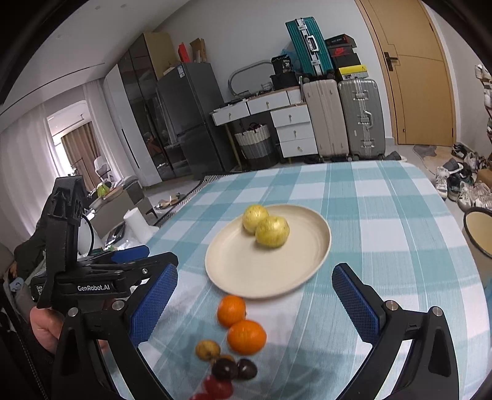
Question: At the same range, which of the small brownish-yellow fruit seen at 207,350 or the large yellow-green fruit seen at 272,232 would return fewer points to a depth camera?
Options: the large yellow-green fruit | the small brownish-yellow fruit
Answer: the small brownish-yellow fruit

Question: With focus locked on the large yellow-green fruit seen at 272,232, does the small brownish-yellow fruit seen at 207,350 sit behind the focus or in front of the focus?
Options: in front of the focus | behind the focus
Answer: in front of the focus

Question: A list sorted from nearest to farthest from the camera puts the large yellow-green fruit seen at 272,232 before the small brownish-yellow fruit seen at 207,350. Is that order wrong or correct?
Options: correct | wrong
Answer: wrong

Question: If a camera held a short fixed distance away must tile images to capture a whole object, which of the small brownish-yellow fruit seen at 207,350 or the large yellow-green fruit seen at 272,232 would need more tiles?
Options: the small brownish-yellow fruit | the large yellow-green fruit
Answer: the large yellow-green fruit

